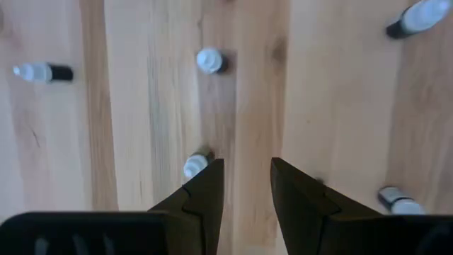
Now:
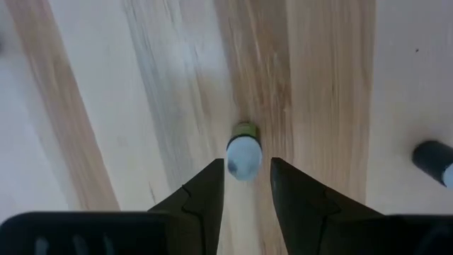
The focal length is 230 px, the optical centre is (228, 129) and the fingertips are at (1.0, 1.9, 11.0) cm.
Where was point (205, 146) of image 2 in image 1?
[180, 161]
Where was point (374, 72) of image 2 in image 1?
[284, 129]
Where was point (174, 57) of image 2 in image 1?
[170, 101]
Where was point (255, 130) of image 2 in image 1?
[210, 153]
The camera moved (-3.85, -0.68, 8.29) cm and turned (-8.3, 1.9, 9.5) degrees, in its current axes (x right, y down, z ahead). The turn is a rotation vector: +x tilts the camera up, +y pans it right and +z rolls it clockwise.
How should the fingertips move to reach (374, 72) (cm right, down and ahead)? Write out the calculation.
Same point in image 1: (284, 129)
Lens distortion: small
Without the rotation = (284, 129) rotated by (8.3, -1.9, -9.5) degrees = (273, 87)
Parallax in x = 273 - 374 = -101 px
Pixels from centre = 273 - 228 = 45 px
Depth = (focal length * move right - pixels from centre * move ahead) / parallax = (230 * (-3.85) - 45 * 8.29) / (-101) = (-885.5 - 373.05) / (-101) = -1258.55 / (-101) = 12.5 cm
Right of the camera = (x - centre x) * depth / focal length = (374 - 228) * 12.5 / 230 = 7.9 cm
Down from the camera = (y - centre y) * depth / focal length = (72 - 129) * 12.5 / 230 = -3.1 cm
From the fingertips = (right, down, depth) - fingertips = (7.9, -3.1, 12.5) - (1.0, 1.9, 11.0) = (6.9, -5.0, 1.5) cm
Would the fingertips close on that exact spot? no
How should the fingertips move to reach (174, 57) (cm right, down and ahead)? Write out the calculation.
Same point in image 1: (170, 101)
Lens distortion: small
Without the rotation = (170, 101) rotated by (8.3, -1.9, -9.5) degrees = (153, 77)
Parallax in x = 153 - 174 = -21 px
Pixels from centre = 153 - 228 = -75 px
Depth = (focal length * move right - pixels from centre * move ahead) / parallax = (230 * (-3.85) - (-75) * 8.29) / (-21) = (-885.5 - (-621.75)) / (-21) = -263.75 / (-21) = 12.6 cm
Right of the camera = (x - centre x) * depth / focal length = (174 - 228) * 12.6 / 230 = -3.0 cm
Down from the camera = (y - centre y) * depth / focal length = (57 - 129) * 12.6 / 230 = -3.9 cm
From the fingertips = (right, down, depth) - fingertips = (-3.0, -3.9, 12.6) - (1.0, 1.9, 11.0) = (-4.0, -5.8, 1.6) cm
Would the fingertips close on that exact spot? no
